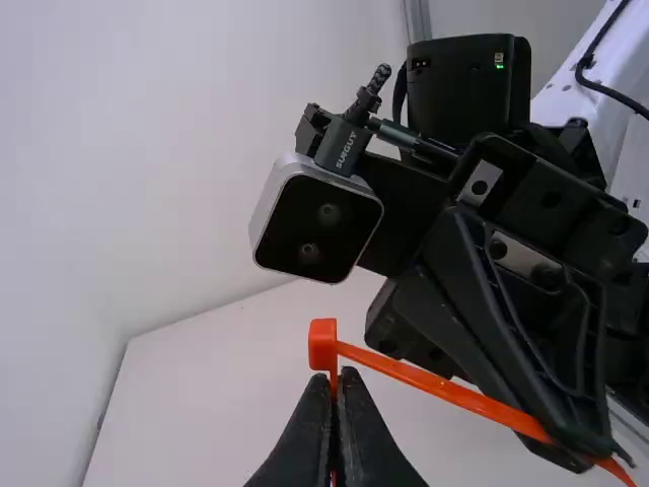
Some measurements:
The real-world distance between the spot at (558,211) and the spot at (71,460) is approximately 730 mm.
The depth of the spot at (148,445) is 602 mm.
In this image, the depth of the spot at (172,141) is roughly 770 mm.
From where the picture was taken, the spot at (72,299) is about 757 mm away.
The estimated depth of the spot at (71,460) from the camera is 589 mm.
